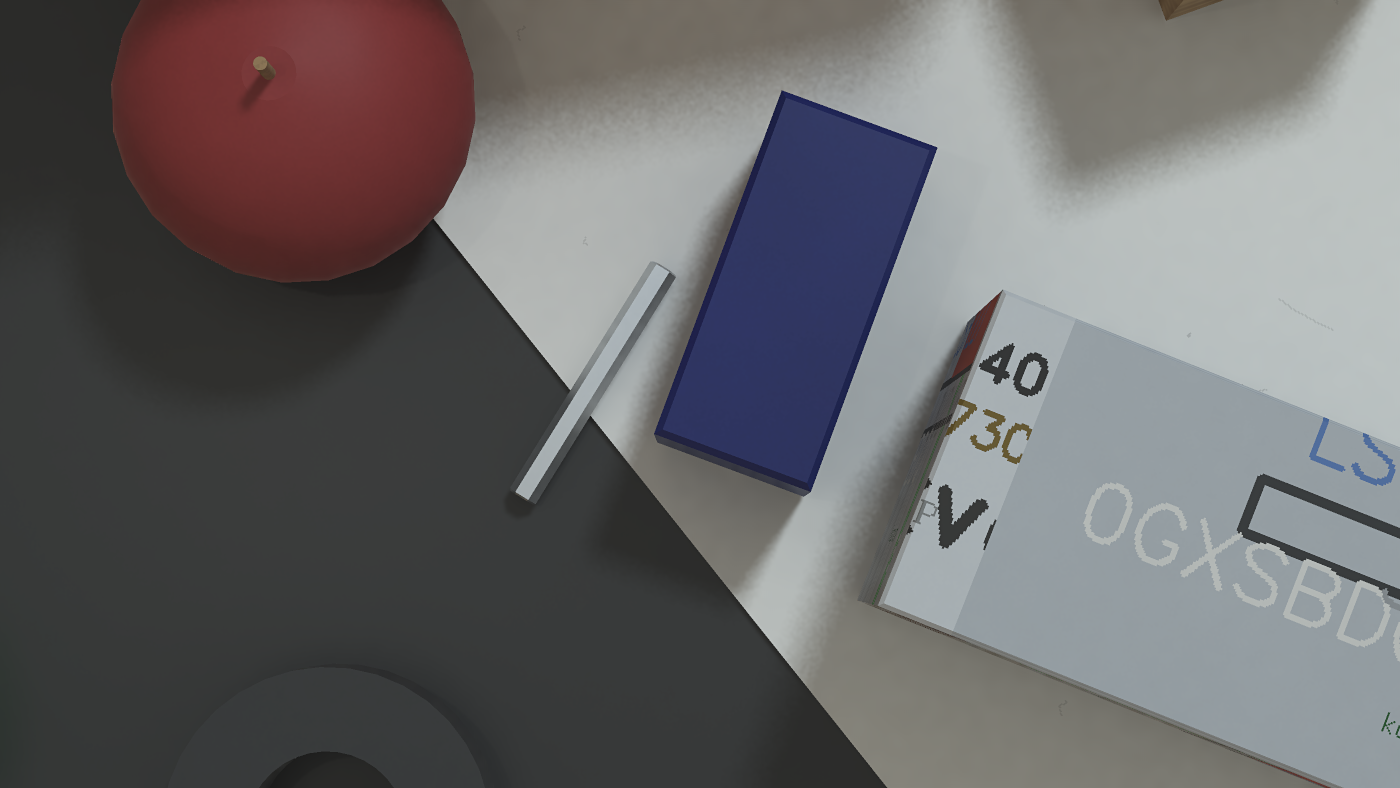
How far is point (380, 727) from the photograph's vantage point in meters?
0.551

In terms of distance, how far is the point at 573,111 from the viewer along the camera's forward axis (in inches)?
22.69

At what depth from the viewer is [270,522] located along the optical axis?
573 mm

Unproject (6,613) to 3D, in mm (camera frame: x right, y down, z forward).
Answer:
(-142, 45, 572)

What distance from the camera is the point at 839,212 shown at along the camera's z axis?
534 millimetres

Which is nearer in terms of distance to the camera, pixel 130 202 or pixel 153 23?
pixel 153 23

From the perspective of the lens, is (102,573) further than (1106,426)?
Yes

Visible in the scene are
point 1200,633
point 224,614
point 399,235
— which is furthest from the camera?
point 224,614

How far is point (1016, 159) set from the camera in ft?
1.889

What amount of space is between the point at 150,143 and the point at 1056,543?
18.3 centimetres

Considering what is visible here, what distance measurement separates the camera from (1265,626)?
1.639 feet

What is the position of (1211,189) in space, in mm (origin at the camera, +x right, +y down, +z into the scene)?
(105, -42, 575)

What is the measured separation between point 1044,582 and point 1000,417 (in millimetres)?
31

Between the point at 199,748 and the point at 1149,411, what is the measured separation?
198mm

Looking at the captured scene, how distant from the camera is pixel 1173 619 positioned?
500 mm

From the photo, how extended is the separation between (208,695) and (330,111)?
0.131 metres

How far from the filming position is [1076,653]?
19.66 inches
